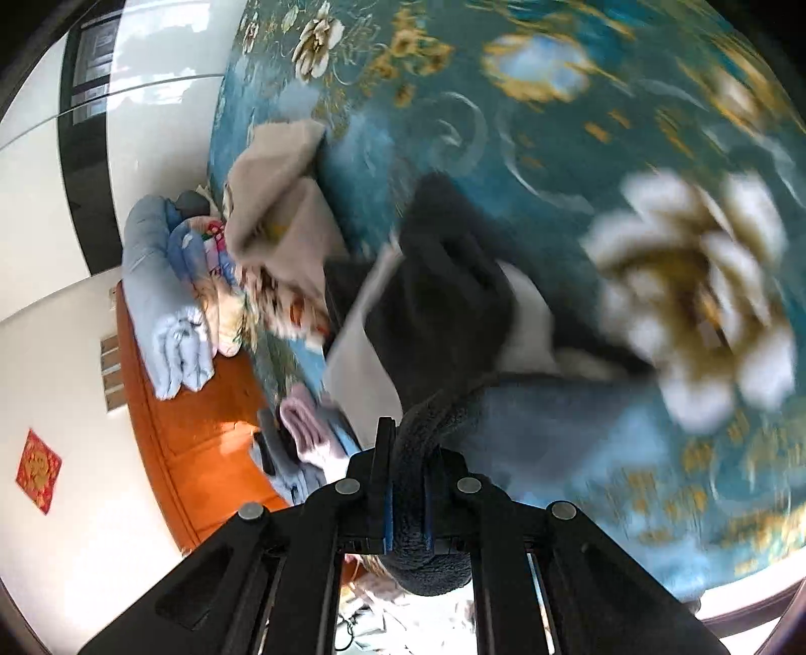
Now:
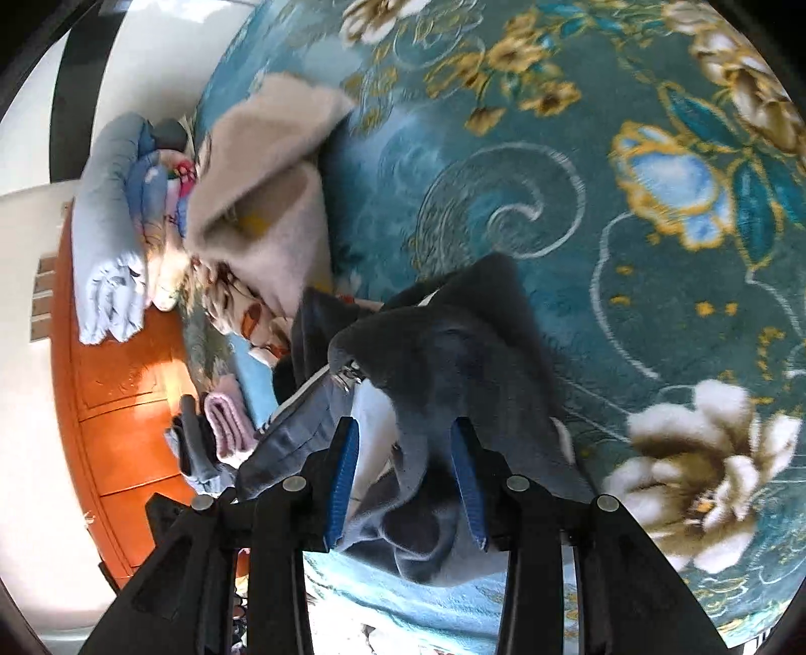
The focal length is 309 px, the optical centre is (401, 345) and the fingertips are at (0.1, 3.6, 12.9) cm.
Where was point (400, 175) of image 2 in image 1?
[369, 160]
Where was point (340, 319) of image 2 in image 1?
[355, 277]
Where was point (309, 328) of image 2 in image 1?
[335, 294]
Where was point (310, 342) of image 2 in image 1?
[339, 305]
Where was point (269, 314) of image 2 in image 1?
[310, 301]
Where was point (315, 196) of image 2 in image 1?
[316, 198]
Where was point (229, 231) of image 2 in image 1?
[260, 243]
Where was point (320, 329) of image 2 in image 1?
[344, 292]
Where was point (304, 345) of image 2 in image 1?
[335, 309]
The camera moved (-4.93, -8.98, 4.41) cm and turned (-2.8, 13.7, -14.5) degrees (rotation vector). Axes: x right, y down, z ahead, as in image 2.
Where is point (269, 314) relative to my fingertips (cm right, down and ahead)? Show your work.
In image 1: (310, 301)
Lens distortion: small
Without the rotation = (310, 301) rotated by (2.8, -13.7, 14.5) degrees = (240, 246)
Parallax in y = 246 − 314 = -68 px
Pixels from centre = 246 − 345 = -99 px
Depth = (focal length × move down − pixels from centre × move ahead) / parallax = (309 × (-8.98) − (-99) × 4.41) / (-68) = (-2774.82 − (-436.59)) / (-68) = -2338.23 / (-68) = 34.4 cm
Right of the camera ≈ -15.7 cm
Down from the camera ≈ -3.7 cm
From the fingertips = (right, down, depth) − fingertips = (-15.7, -3.7, 34.4) − (0.1, 3.6, 12.9) = (-15.8, -7.3, 21.5) cm
If I closed now, would that point be between the fingertips? no
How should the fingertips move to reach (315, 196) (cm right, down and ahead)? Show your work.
In image 1: (316, 198)
Lens distortion: too large to triangulate
Estimated depth ≈ 26.0 cm
Right of the camera ≈ -8.1 cm
Down from the camera ≈ -14.1 cm
From the fingertips = (right, down, depth) − fingertips = (-8.1, -14.1, 26.0) − (0.1, 3.6, 12.9) = (-8.2, -17.7, 13.1) cm
If I closed now, would that point be between the fingertips? no
